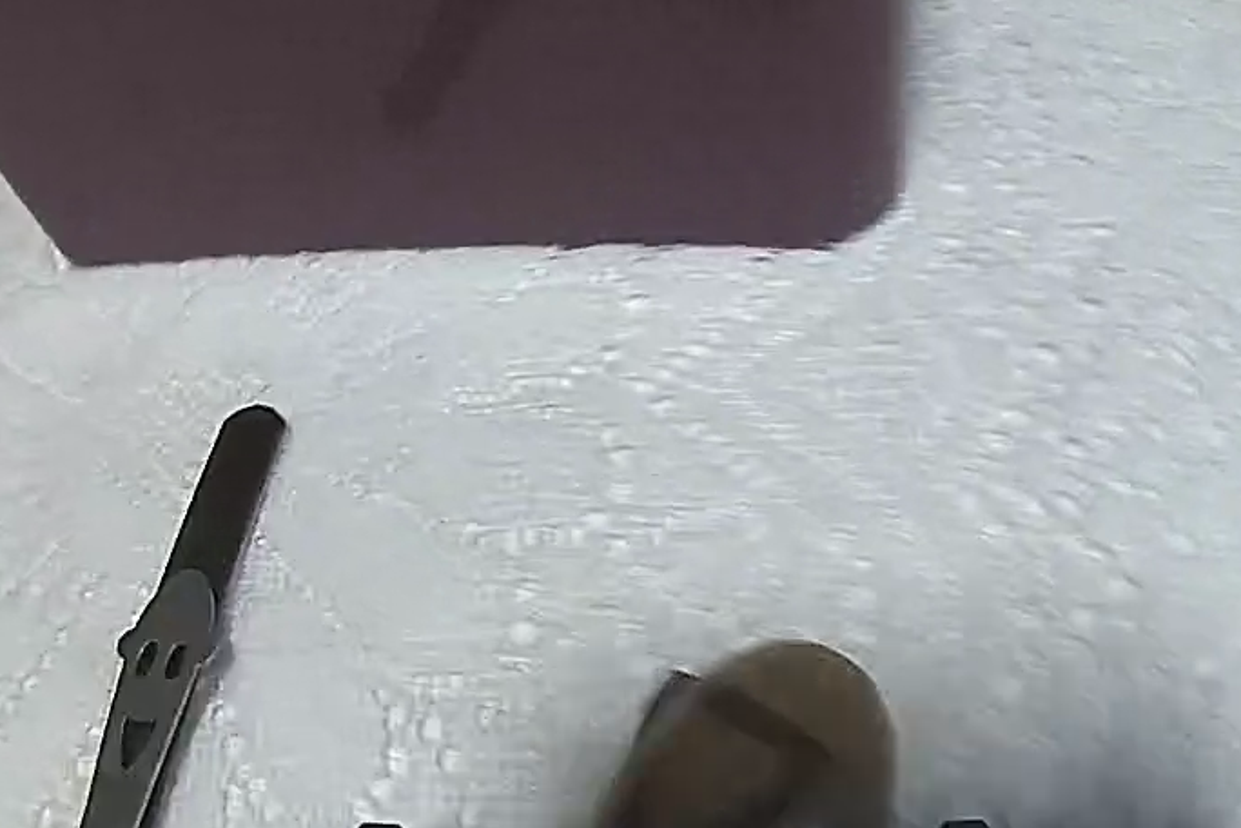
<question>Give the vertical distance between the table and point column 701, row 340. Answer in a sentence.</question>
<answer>Measured up from the table, point column 701, row 340 is at 0 millimeters.</answer>
